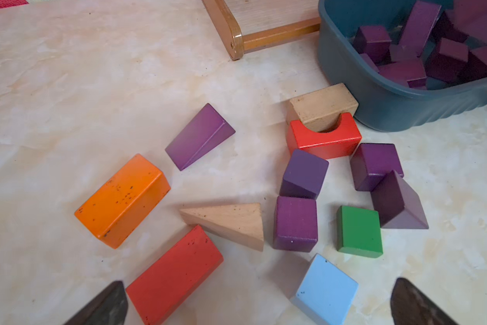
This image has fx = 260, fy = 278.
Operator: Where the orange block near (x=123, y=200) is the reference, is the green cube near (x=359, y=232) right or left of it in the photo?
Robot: Right.
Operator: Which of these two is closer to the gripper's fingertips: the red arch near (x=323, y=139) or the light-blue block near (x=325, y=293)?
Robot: The light-blue block.
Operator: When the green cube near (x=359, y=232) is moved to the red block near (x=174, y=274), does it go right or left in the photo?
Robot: Left.
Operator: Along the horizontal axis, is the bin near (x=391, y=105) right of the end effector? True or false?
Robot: True.
